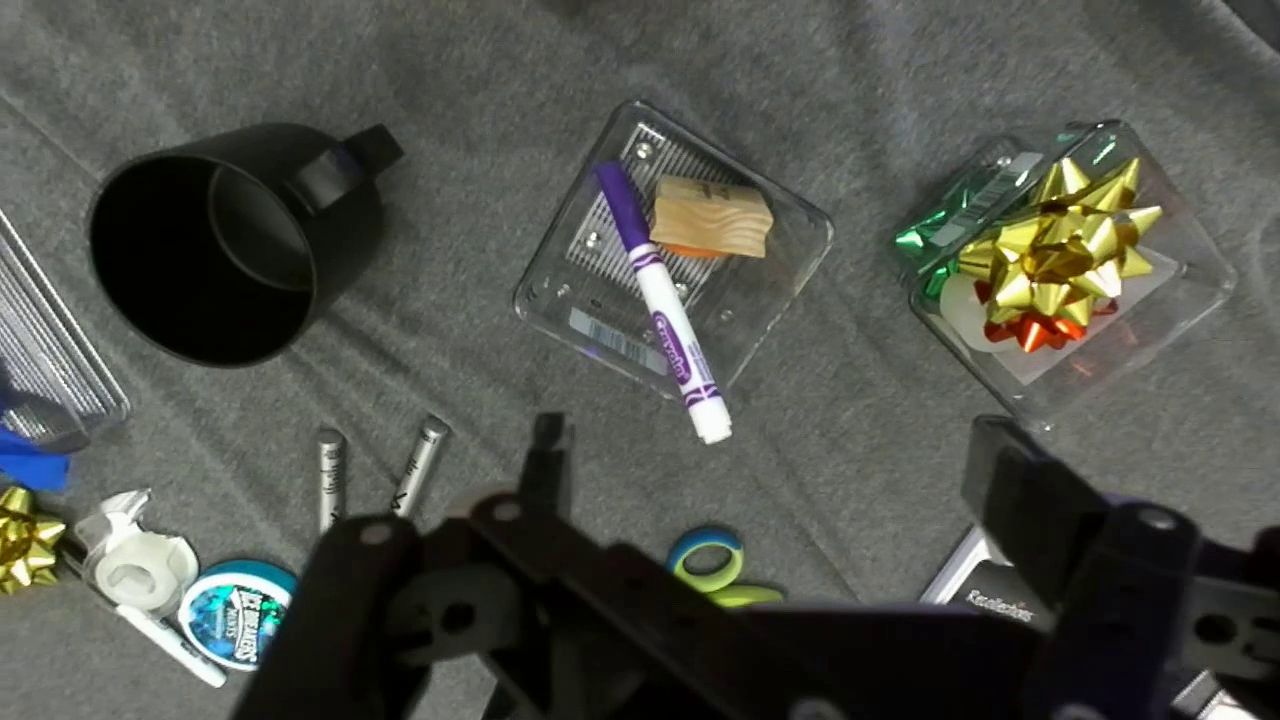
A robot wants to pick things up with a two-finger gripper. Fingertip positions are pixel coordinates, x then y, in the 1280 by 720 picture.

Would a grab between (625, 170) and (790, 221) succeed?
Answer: Yes

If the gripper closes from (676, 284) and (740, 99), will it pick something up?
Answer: No

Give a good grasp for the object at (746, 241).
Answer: [[612, 189], [799, 212]]

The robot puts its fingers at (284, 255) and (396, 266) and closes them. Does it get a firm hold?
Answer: Yes

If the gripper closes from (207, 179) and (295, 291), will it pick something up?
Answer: No

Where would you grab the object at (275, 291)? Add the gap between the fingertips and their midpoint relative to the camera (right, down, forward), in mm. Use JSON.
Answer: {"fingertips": [[171, 136], [326, 325]], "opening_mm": 90, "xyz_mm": [-157, -52, 297]}

